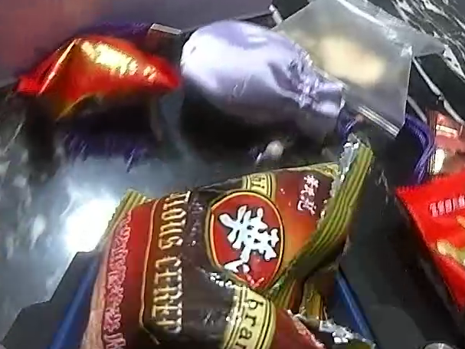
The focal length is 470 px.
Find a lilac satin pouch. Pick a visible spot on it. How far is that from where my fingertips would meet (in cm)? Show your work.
Where the fingertips would meet: at (207, 262), depth ≈ 13.1 cm
Lilac satin pouch: at (251, 73), depth ≈ 19.5 cm
Ahead = object depth − fingertip depth = 19.5 − 13.1 = 6.4 cm
Right of the fingertips ≈ 1.8 cm
Down from the fingertips ≈ -6.3 cm
Total distance = √(ahead² + right² + down²) = √(6.4² + 1.8² + (-6.3)²) = 9.2 cm
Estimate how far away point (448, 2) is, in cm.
36.7
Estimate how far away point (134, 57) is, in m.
0.193
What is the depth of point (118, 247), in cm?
9.0
